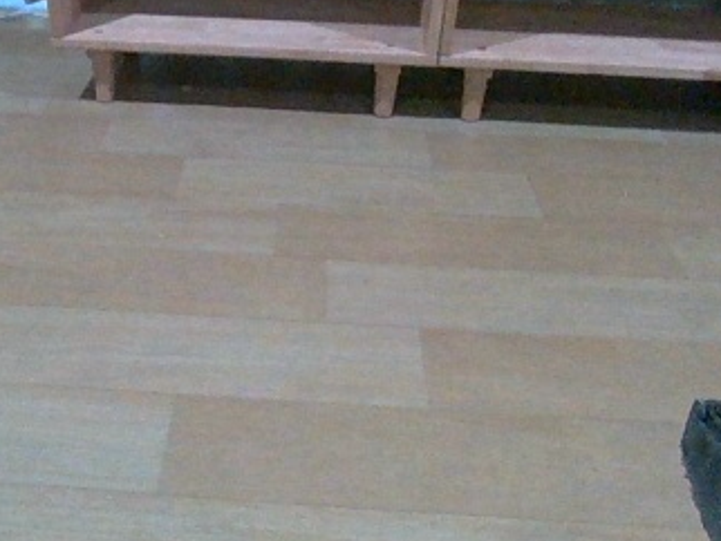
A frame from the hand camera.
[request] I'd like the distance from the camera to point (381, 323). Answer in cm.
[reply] 97.0 cm
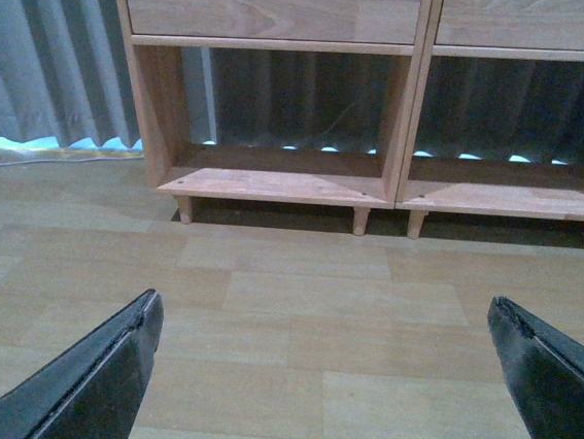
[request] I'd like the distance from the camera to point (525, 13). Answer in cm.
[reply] 74.6 cm
